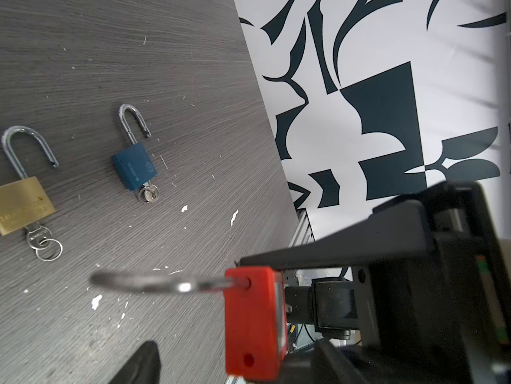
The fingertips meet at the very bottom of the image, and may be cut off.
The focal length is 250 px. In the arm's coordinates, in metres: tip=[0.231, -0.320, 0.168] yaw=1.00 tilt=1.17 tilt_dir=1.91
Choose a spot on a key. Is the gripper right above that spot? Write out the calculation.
Key: pixel (38, 237)
Going straight down, the gripper lands at: (231, 357)
Offset right in the picture ≈ -0.022 m
Offset up in the picture ≈ 0.062 m
Picture right, in the arm's axes = (cos(yaw), sin(yaw)) = (cos(1.00), sin(1.00)) = (0.540, 0.841)
Picture up, in the arm's axes = (-sin(yaw), cos(yaw)) = (-0.841, 0.540)
Move = offset right × picture right + offset up × picture up = -0.022 × (0.540, 0.841) + 0.062 × (-0.841, 0.540) = (-0.064, 0.015) m
New position = tip + move = (0.231, -0.320) + (-0.064, 0.015) = (0.167, -0.305) m
Length of the move = √((-0.064)² + 0.015²) = 0.066 m
Lined up (within 0.02 m)? 0.066 ≥ 0.02, so no
